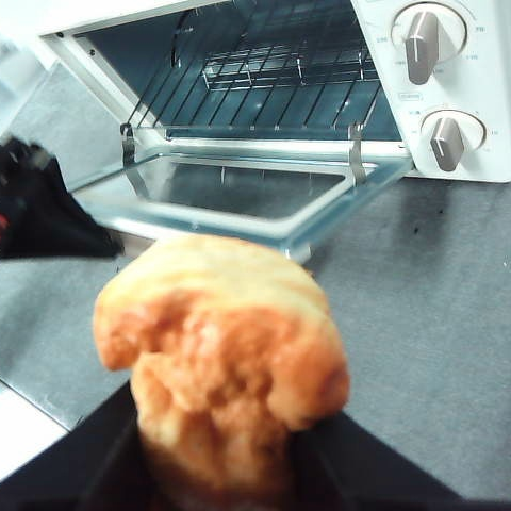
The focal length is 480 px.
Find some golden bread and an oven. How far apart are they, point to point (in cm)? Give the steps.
Golden bread: at (220, 356), depth ≈ 7.8 cm
Oven: at (472, 108), depth ≈ 27.0 cm
Gap in the image plane ≈ 17.3 cm
Depth gap = 27.0 - 7.8 = 19.2 cm
Distance = √(gap in the image plane² + depth gap²) = √(17.3² + 19.2²) = 25.8 cm
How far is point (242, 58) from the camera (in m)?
0.512
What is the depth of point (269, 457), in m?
0.080
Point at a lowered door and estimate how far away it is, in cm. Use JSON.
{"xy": [227, 202], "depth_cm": 48.2}
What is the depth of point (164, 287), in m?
0.084
